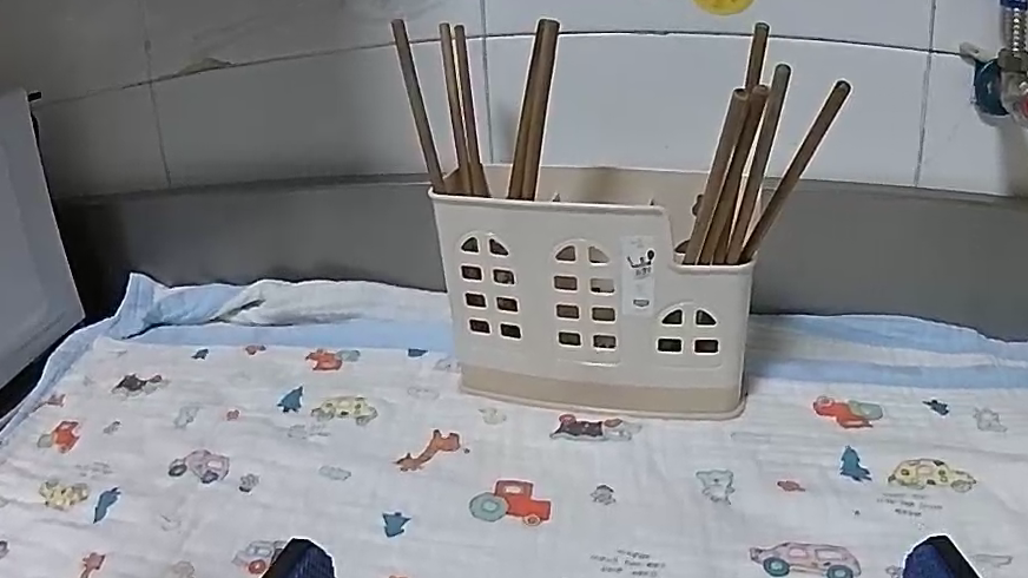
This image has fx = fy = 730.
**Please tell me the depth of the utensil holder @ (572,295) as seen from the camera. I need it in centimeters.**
around 43.2 centimeters

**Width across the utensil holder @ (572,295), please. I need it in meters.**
around 0.189 meters

